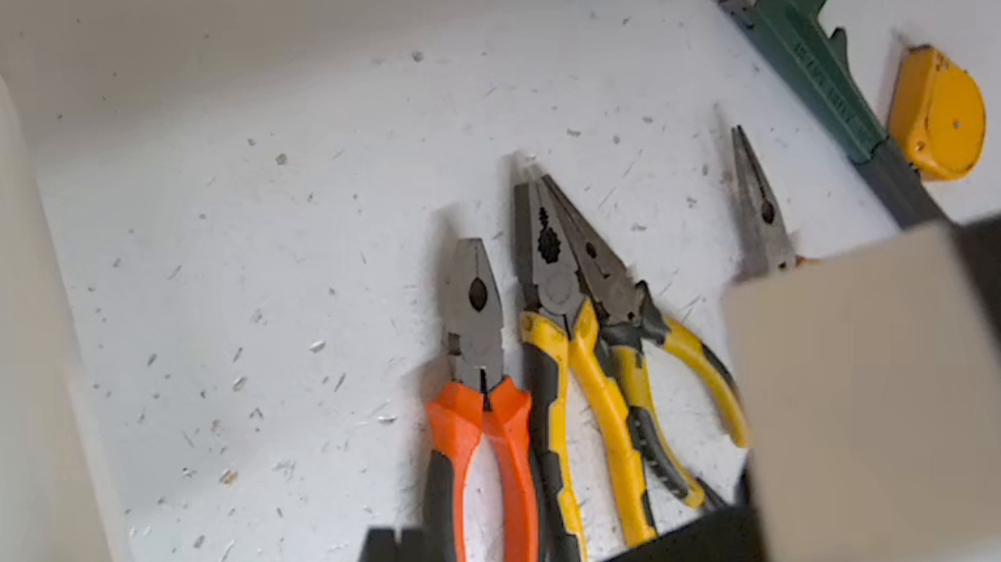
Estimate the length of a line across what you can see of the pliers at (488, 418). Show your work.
Real size ≈ 4.1 cm
Edges: (428, 422), (529, 416)
Size in the image = √((529 − 428)² + (422 − 416)²) = 101 px
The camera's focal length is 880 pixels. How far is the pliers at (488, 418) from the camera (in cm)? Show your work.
Distance from the camera = focal length × real size ÷ size in the image = 880 × 4.1 ÷ 101 = 35.7 cm
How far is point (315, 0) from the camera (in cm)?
33.7
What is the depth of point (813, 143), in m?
0.46
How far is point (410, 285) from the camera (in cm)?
35.6
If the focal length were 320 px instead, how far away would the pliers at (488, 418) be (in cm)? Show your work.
Distance from the camera = focal length × real size ÷ size in the image = 320 × 4.1 ÷ 101 = 13.0 cm
